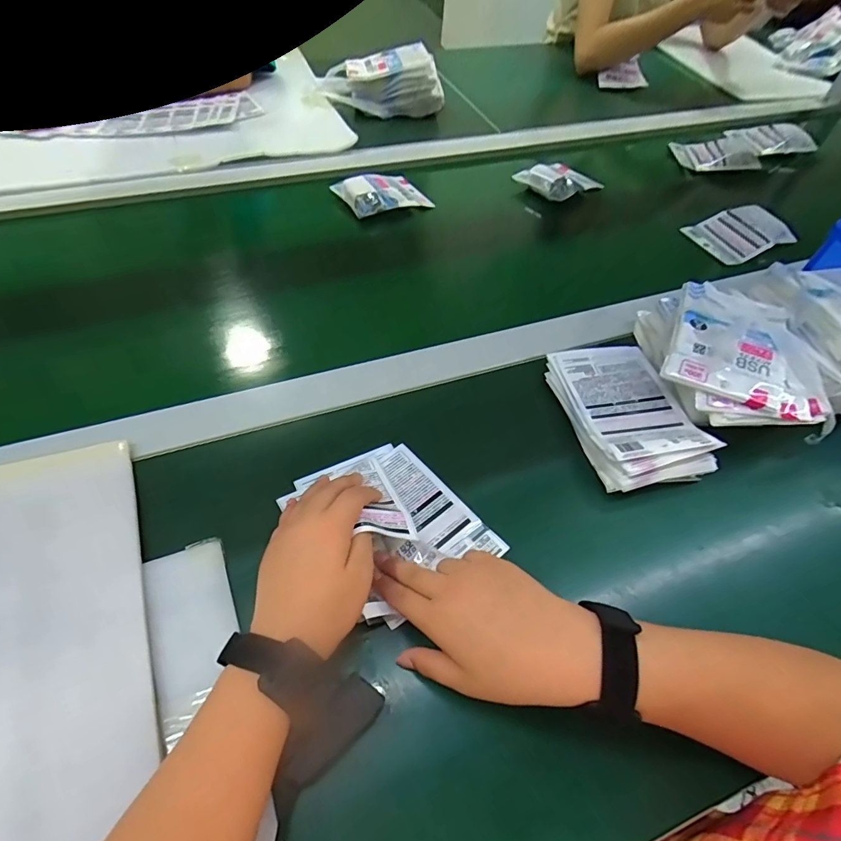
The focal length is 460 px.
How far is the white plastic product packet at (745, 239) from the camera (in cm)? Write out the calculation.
Edge pixels: (680, 228), (796, 240)
Physical span ≈ 17.2 cm
Apparent span = √((796 − 680)² + (240 − 228)²) = 117 px
Distance = focal length × physical span ÷ apparent span = 460 × 17.2 ÷ 117 = 67.6 cm
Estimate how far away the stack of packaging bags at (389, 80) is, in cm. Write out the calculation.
Edge pixels: (321, 93), (435, 64)
Physical span ≈ 21.0 cm
Apparent span = √((435 − 321)² + (93 − 64)²) = 118 px
Distance = focal length × physical span ÷ apparent span = 460 × 21.0 ÷ 118 = 81.9 cm
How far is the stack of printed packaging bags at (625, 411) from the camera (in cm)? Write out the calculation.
Edge pixels: (547, 356), (715, 470)
Physical span ≈ 20.5 cm
Apparent span = √((715 − 547)² + (470 − 356)²) = 203 px
Distance = focal length × physical span ÷ apparent span = 460 × 20.5 ÷ 203 = 46.5 cm
